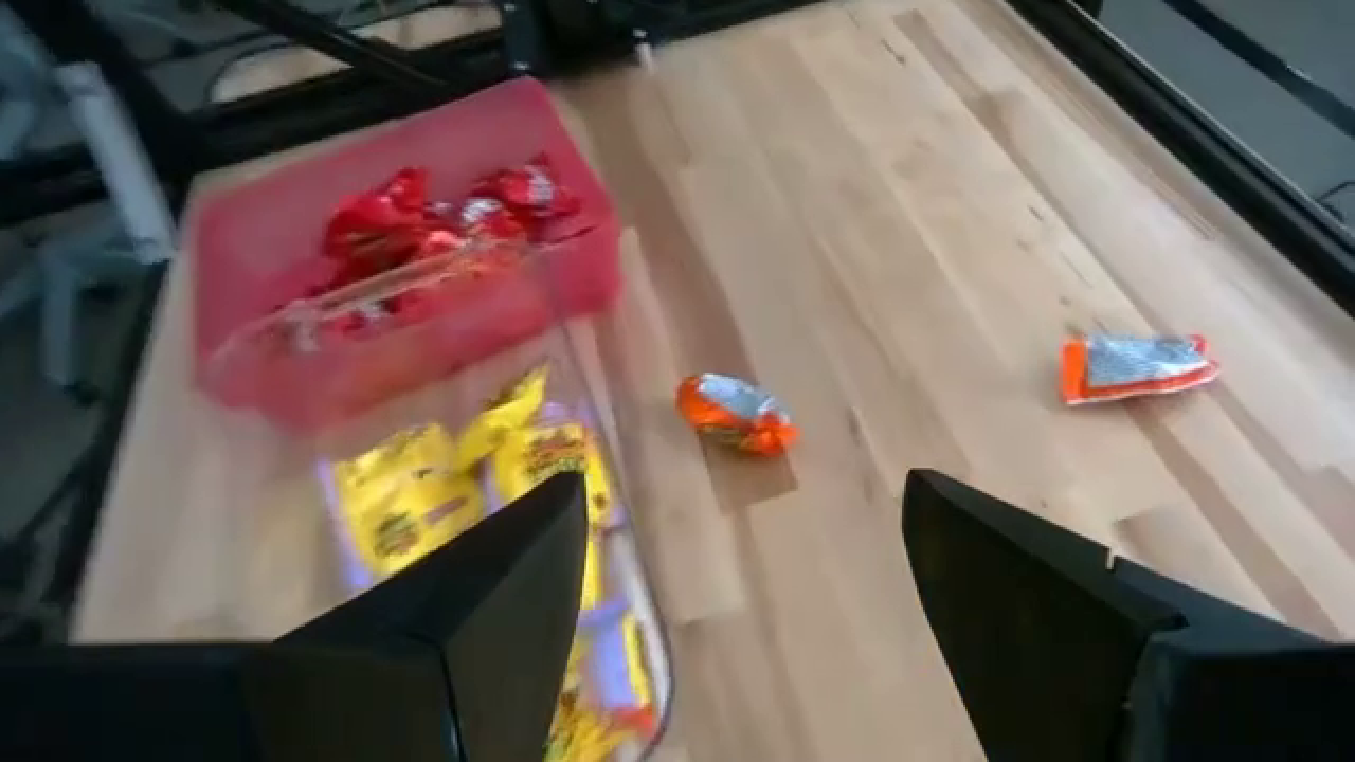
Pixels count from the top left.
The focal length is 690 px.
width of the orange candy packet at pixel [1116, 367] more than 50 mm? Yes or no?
No.
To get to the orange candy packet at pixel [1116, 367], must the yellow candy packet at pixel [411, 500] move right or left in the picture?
Right.
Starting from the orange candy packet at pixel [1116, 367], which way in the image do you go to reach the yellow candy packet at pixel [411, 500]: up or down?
Down.
